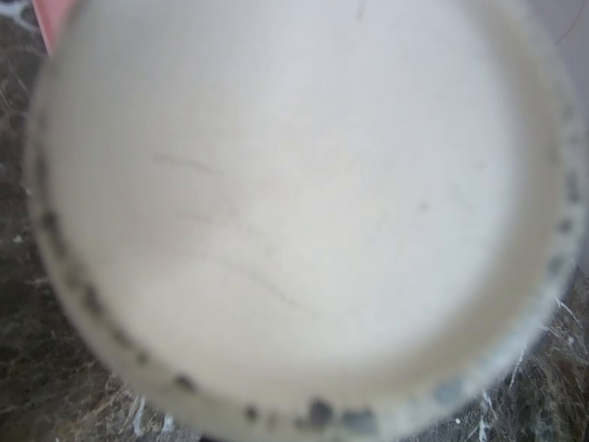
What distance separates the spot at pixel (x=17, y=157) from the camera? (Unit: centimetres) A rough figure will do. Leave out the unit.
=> 16
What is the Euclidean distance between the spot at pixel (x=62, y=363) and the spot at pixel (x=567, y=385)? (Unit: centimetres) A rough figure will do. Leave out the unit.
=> 50
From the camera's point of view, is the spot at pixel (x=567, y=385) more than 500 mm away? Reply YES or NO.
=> NO
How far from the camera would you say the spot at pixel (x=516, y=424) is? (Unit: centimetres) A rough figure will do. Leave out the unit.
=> 27
